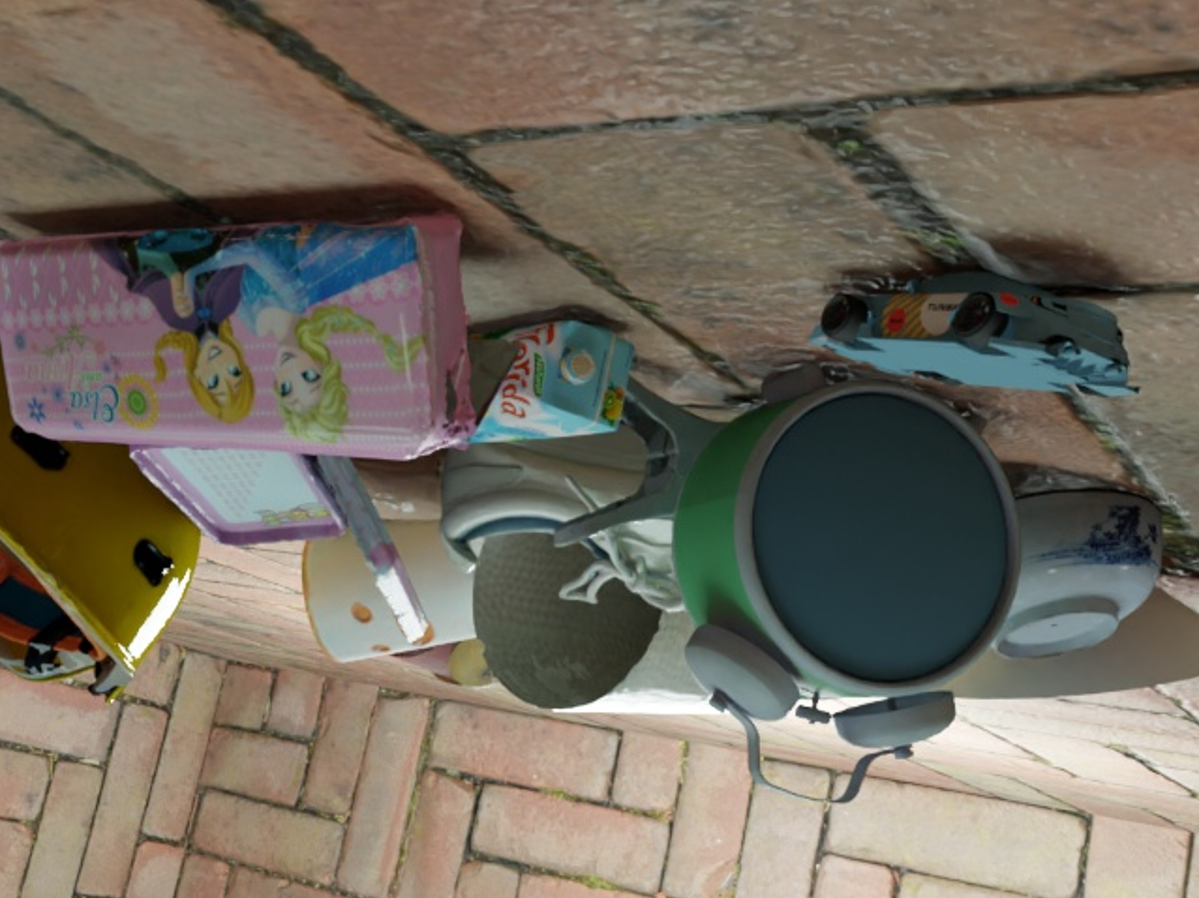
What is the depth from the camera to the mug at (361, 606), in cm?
102.6
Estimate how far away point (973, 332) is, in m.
0.52
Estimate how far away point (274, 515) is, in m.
0.78
